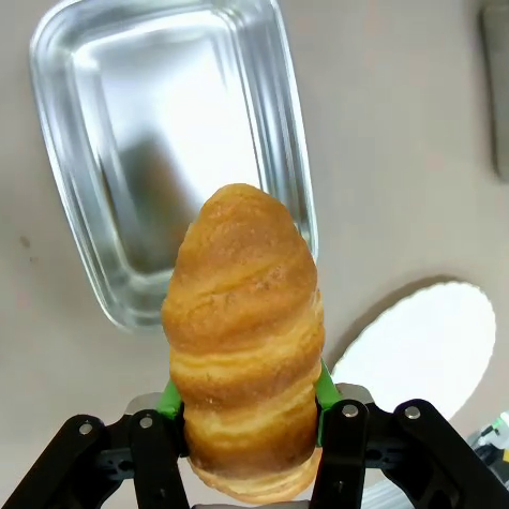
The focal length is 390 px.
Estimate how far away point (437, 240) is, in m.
0.302
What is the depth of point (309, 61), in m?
0.230
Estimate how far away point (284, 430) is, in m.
0.109
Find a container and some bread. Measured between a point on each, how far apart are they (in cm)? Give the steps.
Container: pixel (158, 138), depth ≈ 22.8 cm
Bread: pixel (246, 332), depth ≈ 10.5 cm
Offset in the image plane ≈ 10.6 cm
Depth offset = 22.8 − 10.5 = 12.3 cm
Straight-line distance = √(offset in the image plane² + depth offset²) = √(10.6² + 12.3²) = 16.2 cm
